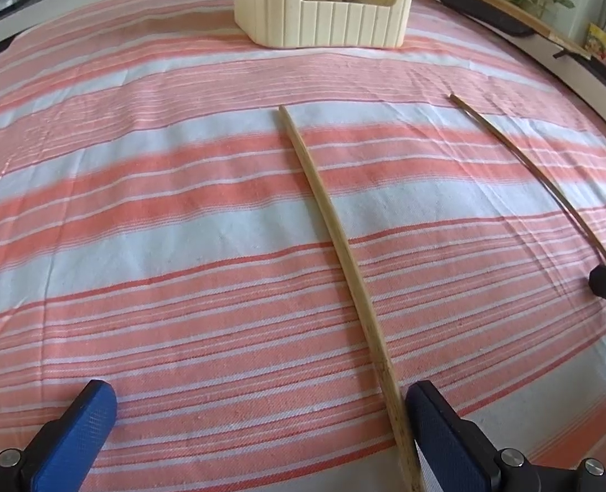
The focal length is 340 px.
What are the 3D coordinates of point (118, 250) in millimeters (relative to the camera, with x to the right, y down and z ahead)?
(-79, 0, 132)

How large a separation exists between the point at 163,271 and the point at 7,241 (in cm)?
9.8

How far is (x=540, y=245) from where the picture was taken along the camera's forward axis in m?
0.164

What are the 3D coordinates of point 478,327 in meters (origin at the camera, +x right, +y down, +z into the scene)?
(0.075, 0.031, 0.128)

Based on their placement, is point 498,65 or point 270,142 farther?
point 498,65

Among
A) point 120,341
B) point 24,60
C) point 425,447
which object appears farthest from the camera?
point 24,60

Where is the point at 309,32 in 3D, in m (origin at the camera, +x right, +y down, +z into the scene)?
(0.012, -0.197, 0.272)

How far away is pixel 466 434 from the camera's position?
7.2 cm

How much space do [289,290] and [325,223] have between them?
3.8cm

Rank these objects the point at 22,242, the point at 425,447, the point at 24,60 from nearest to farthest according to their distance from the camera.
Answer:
the point at 425,447
the point at 22,242
the point at 24,60

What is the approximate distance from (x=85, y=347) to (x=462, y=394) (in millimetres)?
143

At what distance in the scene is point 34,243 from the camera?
13.0 cm

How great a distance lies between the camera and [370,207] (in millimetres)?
160

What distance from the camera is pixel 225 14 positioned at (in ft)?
1.141

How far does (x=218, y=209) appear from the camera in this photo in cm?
15.0

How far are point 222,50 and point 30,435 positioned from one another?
30.9cm

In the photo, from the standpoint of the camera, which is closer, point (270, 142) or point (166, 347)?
point (166, 347)

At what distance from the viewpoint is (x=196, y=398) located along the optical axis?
0.329 feet

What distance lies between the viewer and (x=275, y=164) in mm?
172

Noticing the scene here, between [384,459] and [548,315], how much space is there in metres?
0.110

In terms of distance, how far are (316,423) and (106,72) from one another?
307 millimetres

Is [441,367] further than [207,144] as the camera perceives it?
No

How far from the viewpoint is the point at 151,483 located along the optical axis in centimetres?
8.0
